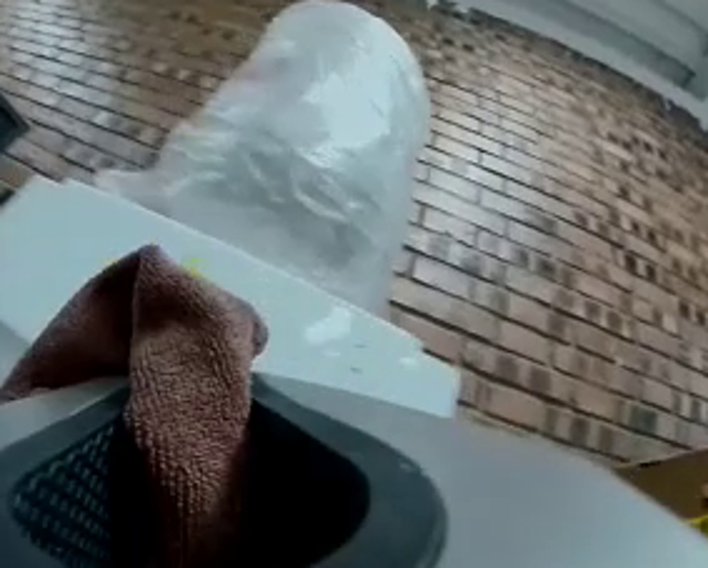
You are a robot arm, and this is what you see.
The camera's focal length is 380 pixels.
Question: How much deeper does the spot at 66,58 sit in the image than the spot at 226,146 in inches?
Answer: 17.9 in

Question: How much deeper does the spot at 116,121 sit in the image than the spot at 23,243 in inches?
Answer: 21.2 in

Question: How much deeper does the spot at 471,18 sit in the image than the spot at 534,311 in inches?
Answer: 21.2 in

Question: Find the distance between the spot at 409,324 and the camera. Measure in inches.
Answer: 27.7 in

